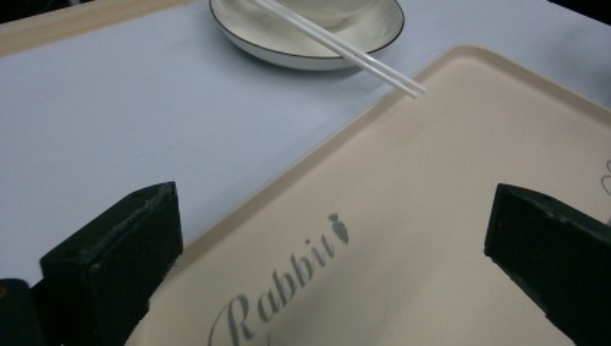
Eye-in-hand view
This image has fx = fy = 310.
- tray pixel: (433, 179)
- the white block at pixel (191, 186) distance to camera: white block not found
